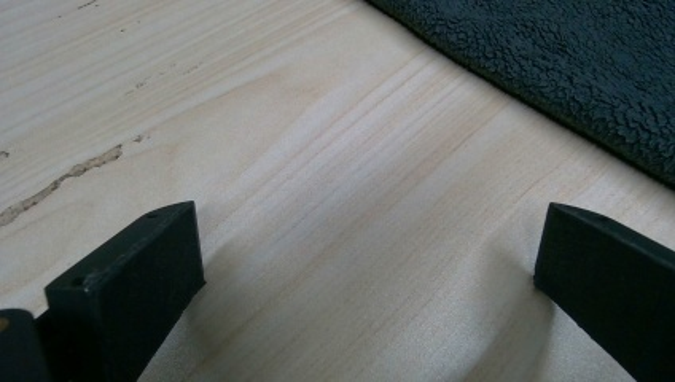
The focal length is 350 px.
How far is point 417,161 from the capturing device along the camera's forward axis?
112 mm

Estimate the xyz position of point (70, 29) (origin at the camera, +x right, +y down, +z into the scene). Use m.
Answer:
(-0.111, -0.067, 0.143)

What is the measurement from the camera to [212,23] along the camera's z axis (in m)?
0.14

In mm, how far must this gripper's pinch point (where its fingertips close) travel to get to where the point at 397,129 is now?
30

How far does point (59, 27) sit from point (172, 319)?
14.4cm

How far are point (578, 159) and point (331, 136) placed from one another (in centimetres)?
8.2

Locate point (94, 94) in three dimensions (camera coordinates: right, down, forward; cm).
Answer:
(-8.9, -3.5, 12.6)

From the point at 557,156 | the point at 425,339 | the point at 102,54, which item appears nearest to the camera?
the point at 425,339

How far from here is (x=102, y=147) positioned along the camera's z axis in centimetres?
11.5

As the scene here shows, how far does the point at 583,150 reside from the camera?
0.12 meters

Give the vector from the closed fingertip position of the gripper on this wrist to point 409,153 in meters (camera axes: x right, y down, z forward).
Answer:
(0.014, -0.019, 0.002)

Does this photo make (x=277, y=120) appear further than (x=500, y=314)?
Yes

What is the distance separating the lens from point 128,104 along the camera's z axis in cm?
12.4

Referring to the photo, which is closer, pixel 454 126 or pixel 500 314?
pixel 500 314

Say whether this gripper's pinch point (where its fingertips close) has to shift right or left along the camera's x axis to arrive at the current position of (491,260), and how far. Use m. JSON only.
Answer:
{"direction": "right", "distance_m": 0.033}

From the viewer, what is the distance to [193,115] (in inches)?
4.77

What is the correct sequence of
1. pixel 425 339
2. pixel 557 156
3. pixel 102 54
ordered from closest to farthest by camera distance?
pixel 425 339
pixel 557 156
pixel 102 54

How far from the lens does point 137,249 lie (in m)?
0.06

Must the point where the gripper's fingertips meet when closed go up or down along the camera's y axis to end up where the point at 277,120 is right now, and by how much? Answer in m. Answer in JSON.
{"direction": "up", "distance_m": 0.031}

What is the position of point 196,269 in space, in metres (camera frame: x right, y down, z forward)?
(-0.034, 0.020, 0.084)

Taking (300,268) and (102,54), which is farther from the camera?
(102,54)

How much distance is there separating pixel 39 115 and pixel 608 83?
20.3cm

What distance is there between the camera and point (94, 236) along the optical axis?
3.97 inches

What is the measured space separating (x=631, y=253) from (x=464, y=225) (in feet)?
0.14

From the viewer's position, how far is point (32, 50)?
0.14 meters

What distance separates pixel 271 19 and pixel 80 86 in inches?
3.07

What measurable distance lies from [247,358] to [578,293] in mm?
78
